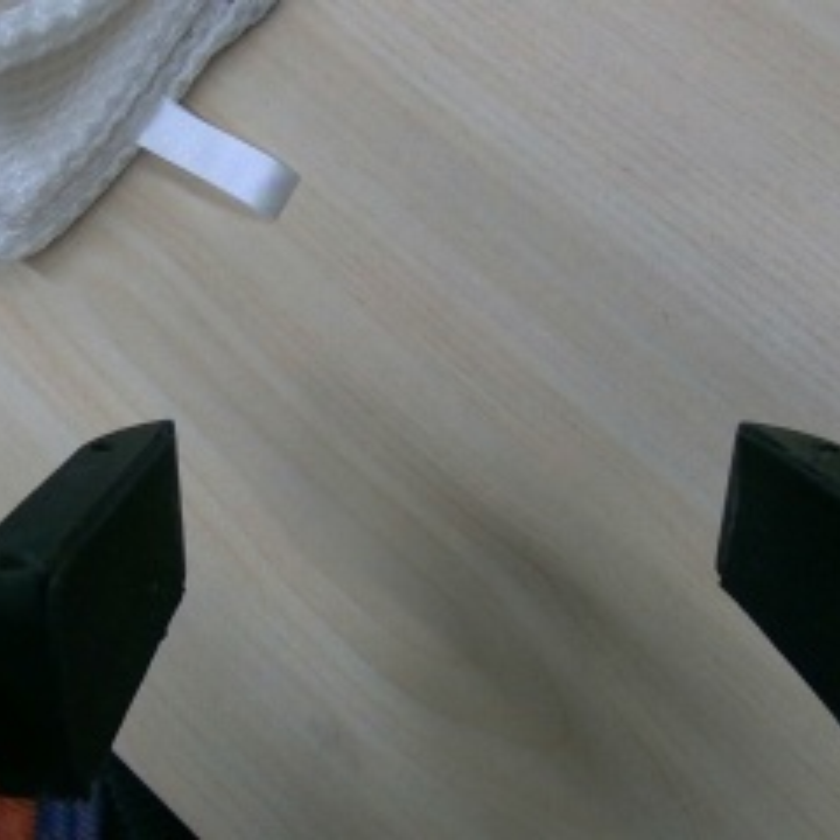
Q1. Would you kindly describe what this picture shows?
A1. Two dark gripper jaws are held open above a pale wood-grain surface, with a whitish textured cloth bearing a small loop tag in the upper left corner.

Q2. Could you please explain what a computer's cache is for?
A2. A cache keeps frequently used data close at hand so the computer can get to it more quickly.

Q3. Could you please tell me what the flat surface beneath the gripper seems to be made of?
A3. Light wood or wood-effect laminate

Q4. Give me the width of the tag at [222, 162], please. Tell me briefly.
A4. Somewhere near 1.1 centimetres.

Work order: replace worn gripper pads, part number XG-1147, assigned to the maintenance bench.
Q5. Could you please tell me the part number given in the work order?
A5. XG-1147

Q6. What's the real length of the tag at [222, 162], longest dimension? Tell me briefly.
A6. Approximately 3.2 centimetres.

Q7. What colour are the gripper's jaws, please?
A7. Black

